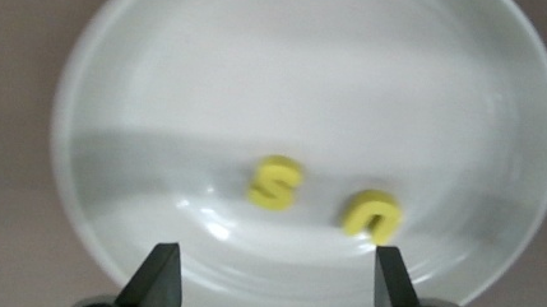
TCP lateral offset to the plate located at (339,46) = right: 2.2 centimeters
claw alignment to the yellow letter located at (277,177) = left: 0.4 centimeters / up: 1.6 centimeters
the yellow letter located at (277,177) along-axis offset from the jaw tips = 5.0 centimeters
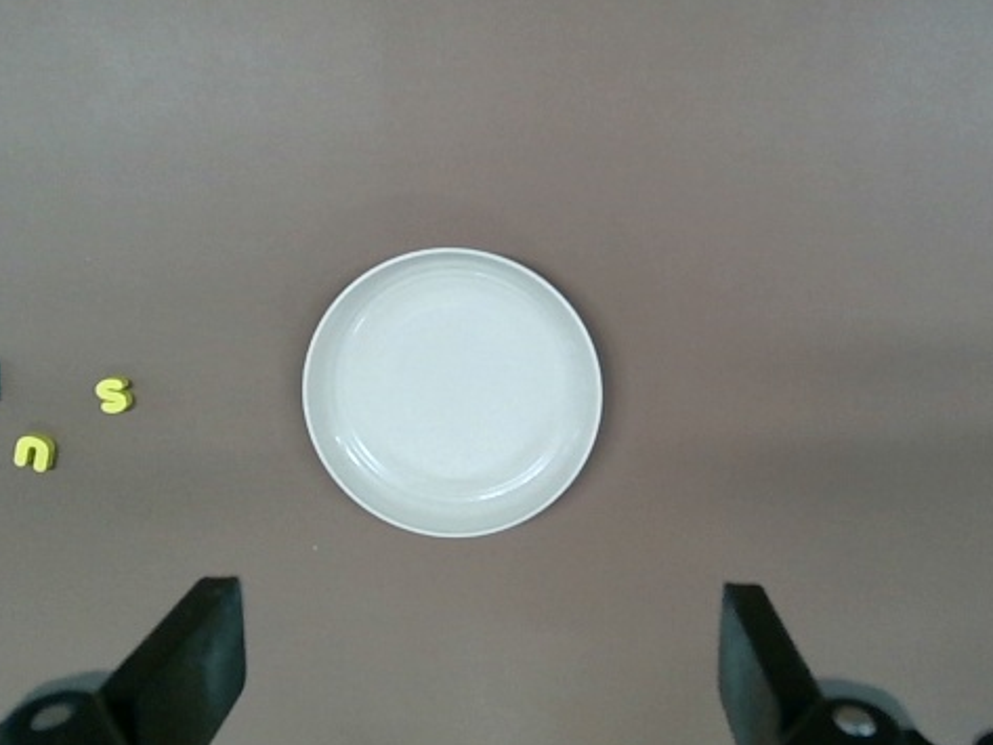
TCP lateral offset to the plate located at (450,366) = left: 4.8 centimeters
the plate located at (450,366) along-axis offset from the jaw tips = 39.0 centimeters
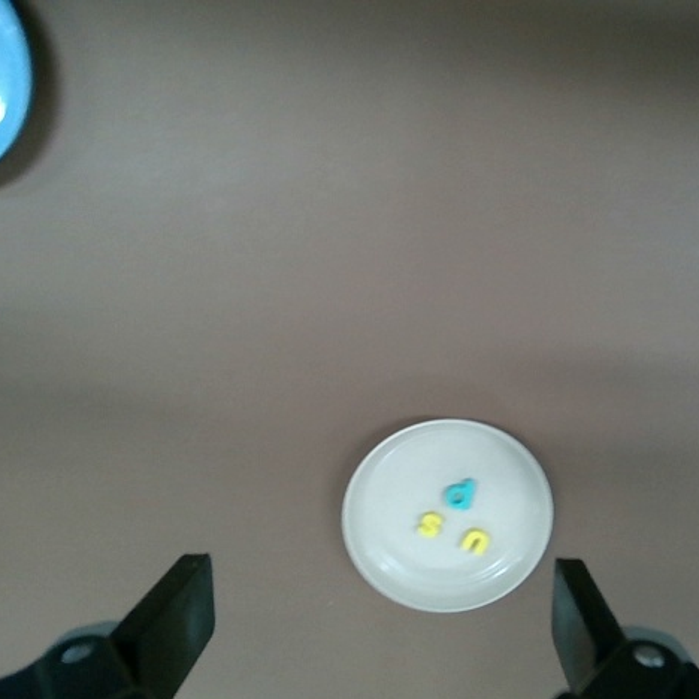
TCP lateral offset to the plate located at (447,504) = right: 3.5 centimeters
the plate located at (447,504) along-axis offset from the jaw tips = 38.8 centimeters
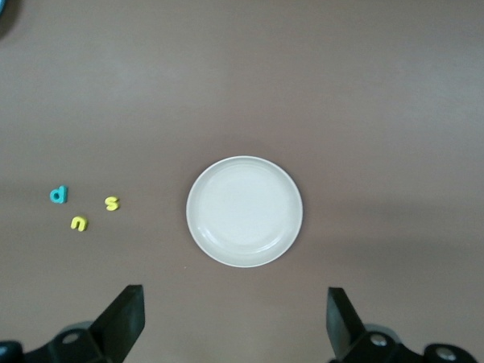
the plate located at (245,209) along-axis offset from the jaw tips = 38.7 centimeters
